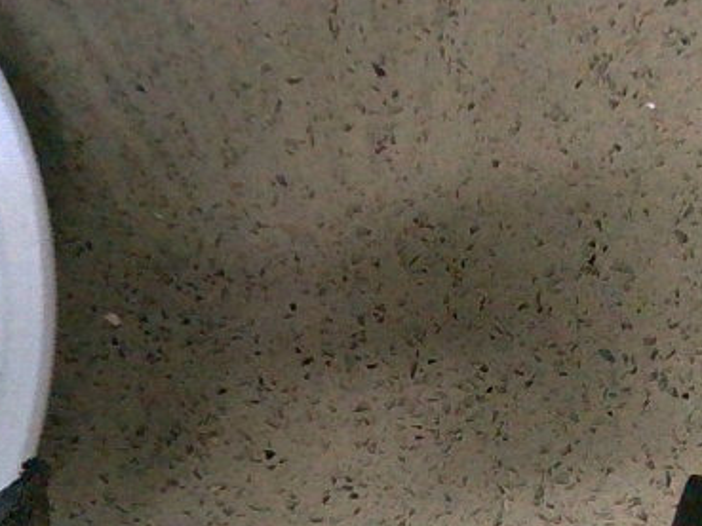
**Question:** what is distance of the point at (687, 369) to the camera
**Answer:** 18 centimetres.

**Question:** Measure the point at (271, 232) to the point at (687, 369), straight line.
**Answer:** 10 centimetres.

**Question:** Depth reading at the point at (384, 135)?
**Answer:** 19 centimetres.

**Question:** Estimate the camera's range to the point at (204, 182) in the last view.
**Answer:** 18 centimetres.

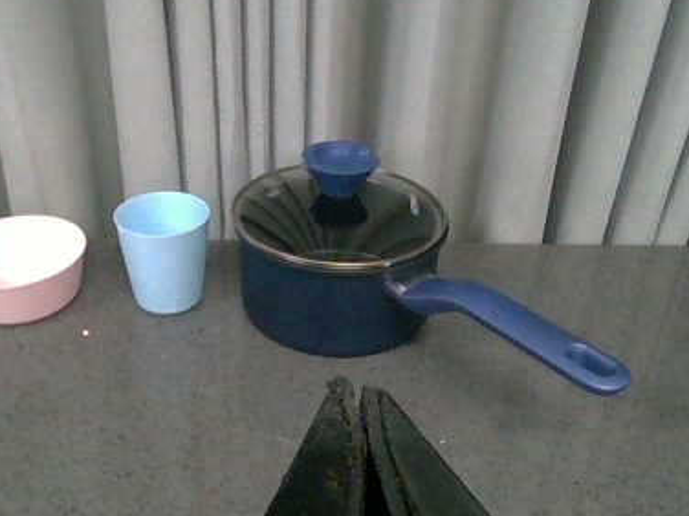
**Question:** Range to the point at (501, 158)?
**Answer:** 71 centimetres.

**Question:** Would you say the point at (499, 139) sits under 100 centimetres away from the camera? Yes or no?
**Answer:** Yes.

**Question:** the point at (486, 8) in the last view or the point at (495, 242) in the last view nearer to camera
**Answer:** The point at (486, 8) in the last view.

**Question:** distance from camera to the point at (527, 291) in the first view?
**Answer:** 18 centimetres.

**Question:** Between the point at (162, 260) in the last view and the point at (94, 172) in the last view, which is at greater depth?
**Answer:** The point at (94, 172) in the last view.

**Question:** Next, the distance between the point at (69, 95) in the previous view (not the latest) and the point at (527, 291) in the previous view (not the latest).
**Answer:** 12 centimetres.

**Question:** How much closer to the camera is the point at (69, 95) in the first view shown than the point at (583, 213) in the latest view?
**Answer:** 55 centimetres.

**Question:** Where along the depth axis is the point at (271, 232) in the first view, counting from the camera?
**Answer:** 18 centimetres.

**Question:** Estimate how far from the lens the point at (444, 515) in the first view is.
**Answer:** 17 centimetres.

